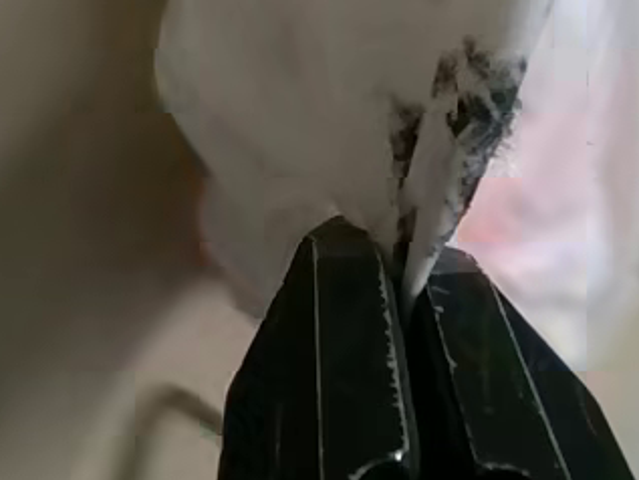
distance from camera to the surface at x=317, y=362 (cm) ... 7
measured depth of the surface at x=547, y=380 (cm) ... 7
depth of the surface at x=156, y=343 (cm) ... 16
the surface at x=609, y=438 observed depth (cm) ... 6
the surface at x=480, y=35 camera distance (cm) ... 6
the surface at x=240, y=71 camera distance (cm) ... 10
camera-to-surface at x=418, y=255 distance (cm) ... 7
